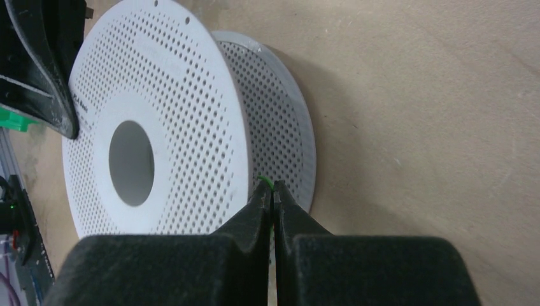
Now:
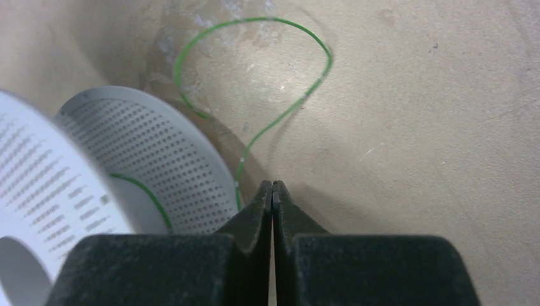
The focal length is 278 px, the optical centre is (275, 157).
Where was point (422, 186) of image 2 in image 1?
[397, 32]
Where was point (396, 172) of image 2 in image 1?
[374, 30]
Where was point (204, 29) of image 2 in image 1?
out of view
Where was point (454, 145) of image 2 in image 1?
out of view
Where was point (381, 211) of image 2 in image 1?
[368, 67]
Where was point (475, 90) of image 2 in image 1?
out of view
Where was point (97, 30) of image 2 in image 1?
hidden
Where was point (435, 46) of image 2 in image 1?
out of view
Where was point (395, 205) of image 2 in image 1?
[378, 57]
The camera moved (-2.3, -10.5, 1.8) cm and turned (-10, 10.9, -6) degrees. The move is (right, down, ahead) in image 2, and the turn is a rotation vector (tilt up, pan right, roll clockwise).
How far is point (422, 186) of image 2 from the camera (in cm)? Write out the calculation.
Match in image 1: (397, 32)
Lens distortion: small
Without the rotation = (397, 32) rotated by (10, -10.9, 6) degrees = (361, -9)
Parallax in y = -9 − 186 = -195 px
Pixels from centre = -9 − 157 = -166 px
Depth = (focal length × move down − pixels from centre × move ahead) / parallax = (278 × (-10.5) − (-166) × 1.8) / (-195) = (-2919 − (-298.8)) / (-195) = -2620.2 / (-195) = 13.4 cm
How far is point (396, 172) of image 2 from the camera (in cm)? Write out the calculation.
Match in image 1: (374, 30)
Lens distortion: small
Without the rotation = (374, 30) rotated by (10, -10.9, 6) degrees = (340, -16)
Parallax in y = -16 − 172 = -188 px
Pixels from centre = -16 − 157 = -173 px
Depth = (focal length × move down − pixels from centre × move ahead) / parallax = (278 × (-10.5) − (-173) × 1.8) / (-188) = (-2919 − (-311.4)) / (-188) = -2607.6 / (-188) = 13.9 cm
